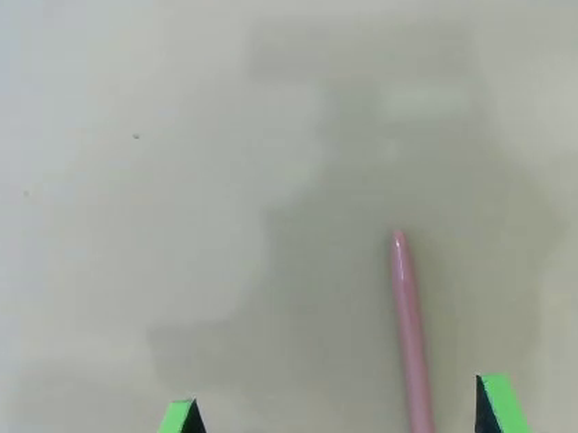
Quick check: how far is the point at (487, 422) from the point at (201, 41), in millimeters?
158 millimeters
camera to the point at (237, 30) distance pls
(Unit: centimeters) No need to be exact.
18 centimeters
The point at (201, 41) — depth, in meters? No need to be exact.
0.18 meters
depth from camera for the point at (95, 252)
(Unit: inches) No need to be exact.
8 inches
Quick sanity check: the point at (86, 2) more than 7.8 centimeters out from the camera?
yes
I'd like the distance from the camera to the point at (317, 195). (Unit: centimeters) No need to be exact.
18 centimeters
